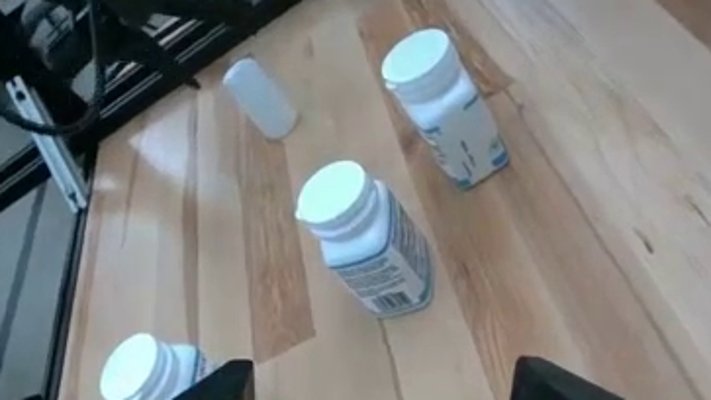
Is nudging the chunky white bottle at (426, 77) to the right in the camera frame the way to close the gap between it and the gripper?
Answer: no
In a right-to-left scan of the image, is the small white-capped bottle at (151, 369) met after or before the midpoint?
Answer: after
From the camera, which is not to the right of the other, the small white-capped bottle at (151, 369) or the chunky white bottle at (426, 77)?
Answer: the small white-capped bottle
